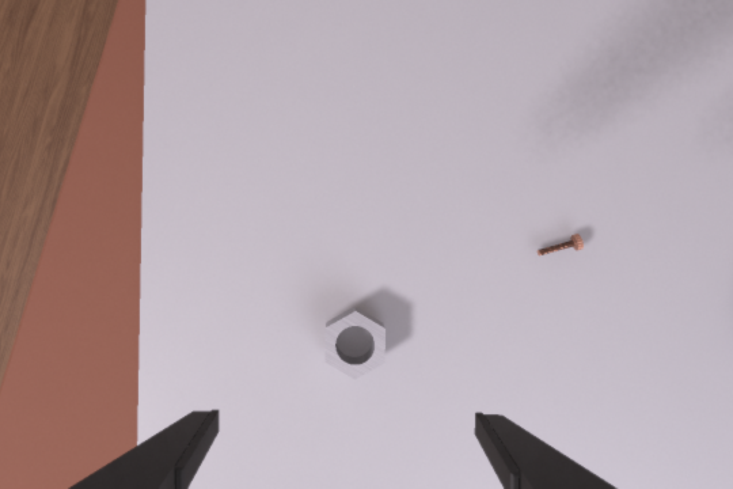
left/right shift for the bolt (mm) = 99 right
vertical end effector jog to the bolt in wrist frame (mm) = 33 up
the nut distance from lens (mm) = 248
